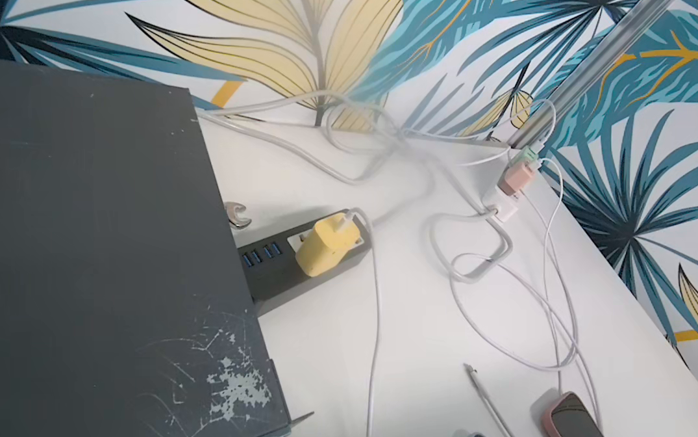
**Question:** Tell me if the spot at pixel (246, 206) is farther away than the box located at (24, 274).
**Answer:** yes

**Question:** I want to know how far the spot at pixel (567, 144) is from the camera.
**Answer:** around 35.2 in

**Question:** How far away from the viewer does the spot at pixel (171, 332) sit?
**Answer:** around 10.6 in

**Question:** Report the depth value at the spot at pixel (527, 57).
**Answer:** around 29.3 in

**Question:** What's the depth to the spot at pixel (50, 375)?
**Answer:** around 8.8 in

